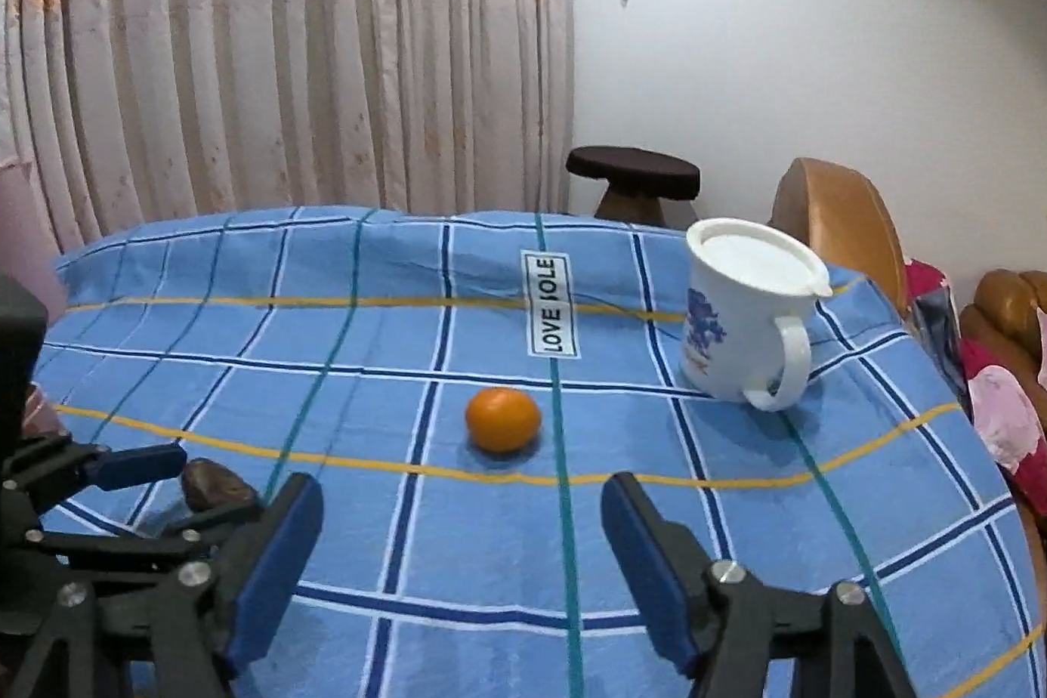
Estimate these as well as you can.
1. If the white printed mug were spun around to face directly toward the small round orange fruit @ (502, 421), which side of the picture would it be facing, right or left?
left
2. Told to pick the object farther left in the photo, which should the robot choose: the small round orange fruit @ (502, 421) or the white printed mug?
the small round orange fruit
